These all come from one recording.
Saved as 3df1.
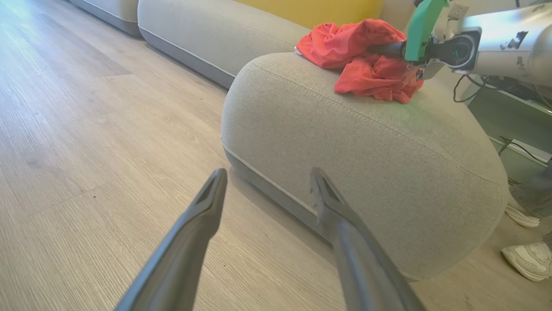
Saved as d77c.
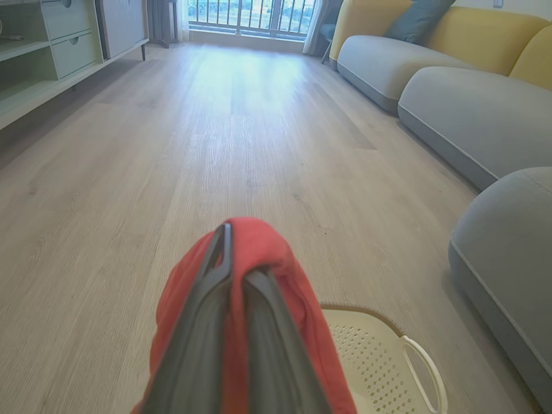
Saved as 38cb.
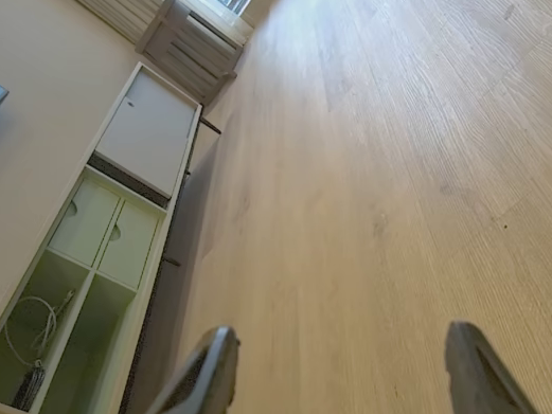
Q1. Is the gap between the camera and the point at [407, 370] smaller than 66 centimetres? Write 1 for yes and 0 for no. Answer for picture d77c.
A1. 1

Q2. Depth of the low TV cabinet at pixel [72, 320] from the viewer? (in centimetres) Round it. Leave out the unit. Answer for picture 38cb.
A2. 141

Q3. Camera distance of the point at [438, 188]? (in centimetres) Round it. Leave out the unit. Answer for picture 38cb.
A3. 96

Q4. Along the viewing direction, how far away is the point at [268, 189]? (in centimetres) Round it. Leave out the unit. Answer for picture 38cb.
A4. 182

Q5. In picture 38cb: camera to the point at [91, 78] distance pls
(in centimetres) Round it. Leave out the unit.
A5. 327

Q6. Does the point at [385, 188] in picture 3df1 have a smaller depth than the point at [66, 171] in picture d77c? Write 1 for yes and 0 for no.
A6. 1

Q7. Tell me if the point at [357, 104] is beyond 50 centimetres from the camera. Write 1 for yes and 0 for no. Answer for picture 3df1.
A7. 0

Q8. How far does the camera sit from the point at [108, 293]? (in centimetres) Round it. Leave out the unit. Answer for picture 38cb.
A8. 172

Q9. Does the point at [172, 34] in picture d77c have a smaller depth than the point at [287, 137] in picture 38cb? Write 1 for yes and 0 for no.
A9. 0

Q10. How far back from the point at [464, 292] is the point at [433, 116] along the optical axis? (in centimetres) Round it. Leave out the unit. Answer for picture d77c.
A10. 70

